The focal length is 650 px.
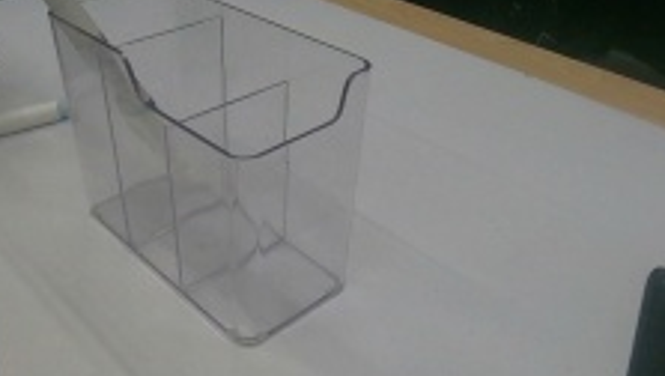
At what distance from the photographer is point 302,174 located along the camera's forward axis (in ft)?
0.738

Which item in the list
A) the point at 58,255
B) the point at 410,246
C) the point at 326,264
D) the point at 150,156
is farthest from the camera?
the point at 410,246

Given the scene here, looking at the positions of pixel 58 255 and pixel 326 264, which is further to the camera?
pixel 58 255

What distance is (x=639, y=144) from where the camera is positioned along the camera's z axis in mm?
410

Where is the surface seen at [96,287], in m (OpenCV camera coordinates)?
(-0.102, 0.043, 0.268)

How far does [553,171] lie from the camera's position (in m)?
0.377

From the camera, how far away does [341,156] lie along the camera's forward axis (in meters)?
0.237

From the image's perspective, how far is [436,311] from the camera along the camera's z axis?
0.906ft

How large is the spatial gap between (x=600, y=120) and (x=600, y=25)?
186.5 centimetres

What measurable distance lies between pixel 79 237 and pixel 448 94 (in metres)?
0.262

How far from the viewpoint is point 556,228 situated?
33.4 cm

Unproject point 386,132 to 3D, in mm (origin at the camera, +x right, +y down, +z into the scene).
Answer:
(30, -32, 401)

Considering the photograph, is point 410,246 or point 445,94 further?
point 445,94

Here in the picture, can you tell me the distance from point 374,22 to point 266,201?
1.217 feet

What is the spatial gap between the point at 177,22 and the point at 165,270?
11.3 cm

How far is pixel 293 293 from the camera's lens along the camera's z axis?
0.839ft

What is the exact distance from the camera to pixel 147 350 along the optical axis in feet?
0.795

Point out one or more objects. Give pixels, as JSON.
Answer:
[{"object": "clear plastic compartmented box", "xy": [216, 156]}]
